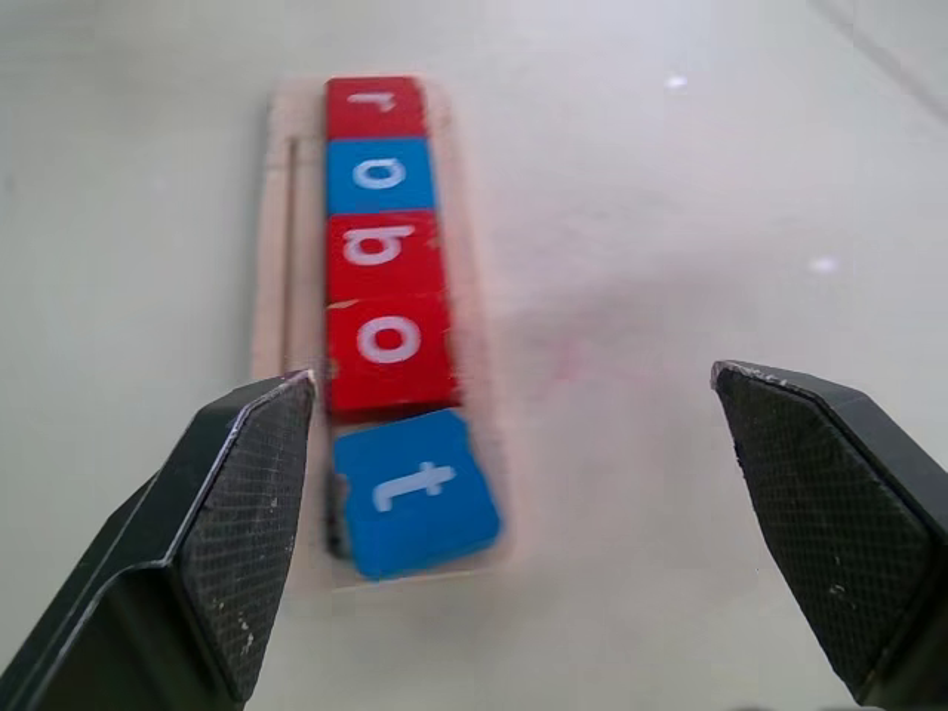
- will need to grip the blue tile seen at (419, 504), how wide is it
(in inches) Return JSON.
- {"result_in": 1.2}
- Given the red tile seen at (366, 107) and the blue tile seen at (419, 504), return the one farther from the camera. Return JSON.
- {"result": "red tile"}
